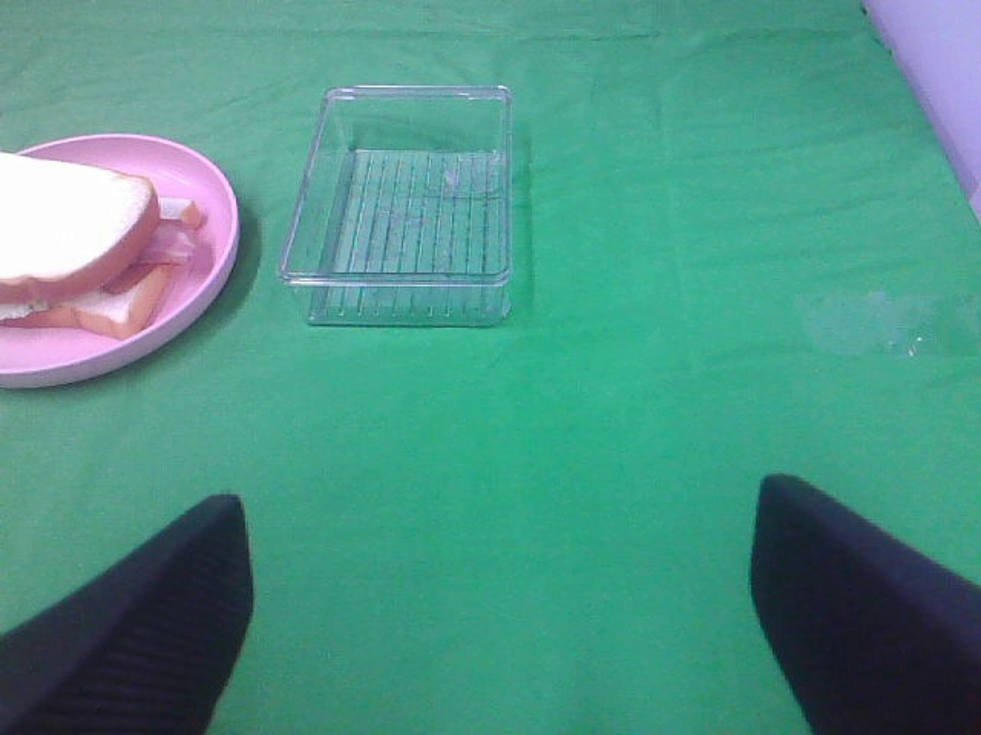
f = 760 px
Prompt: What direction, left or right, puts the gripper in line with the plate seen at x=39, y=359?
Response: Left, no doubt.

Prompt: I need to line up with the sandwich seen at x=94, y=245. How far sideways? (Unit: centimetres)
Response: I'd say 21.5 centimetres left.

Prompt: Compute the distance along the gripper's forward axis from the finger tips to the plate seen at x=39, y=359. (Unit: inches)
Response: It's 12.3 inches.

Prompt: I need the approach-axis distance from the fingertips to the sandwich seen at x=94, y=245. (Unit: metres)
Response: Close to 0.327 metres.

